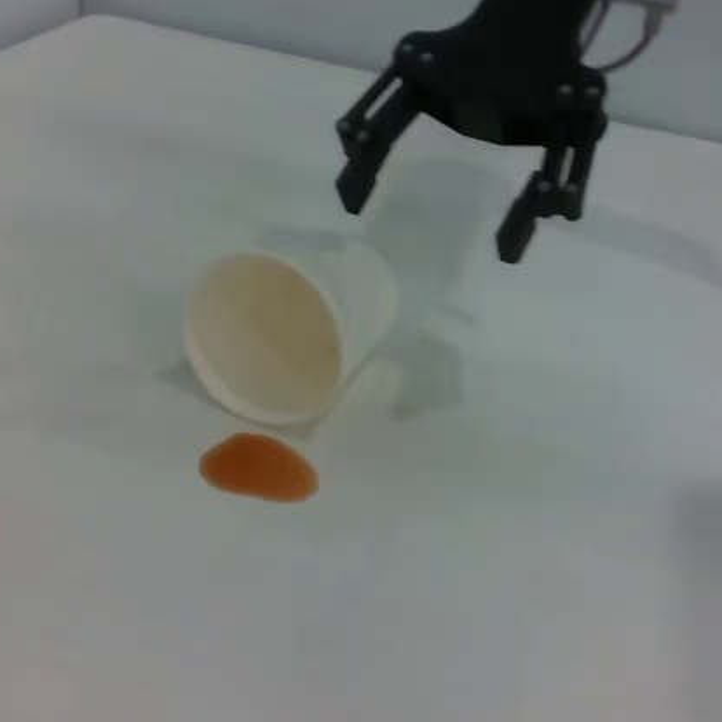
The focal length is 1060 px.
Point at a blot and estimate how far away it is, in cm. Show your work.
Pixel: (258, 468)
Opposite edges: (202, 455), (318, 478)
Span in the image = √((318 − 202)² + (478 − 455)²) = 118 px
Actual span ≈ 4.5 cm
Depth = focal length × actual span ÷ span in the image = 1060 × 4.5 ÷ 118 = 40.4 cm
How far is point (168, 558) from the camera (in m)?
0.353
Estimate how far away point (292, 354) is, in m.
0.436
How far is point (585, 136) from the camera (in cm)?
42.6
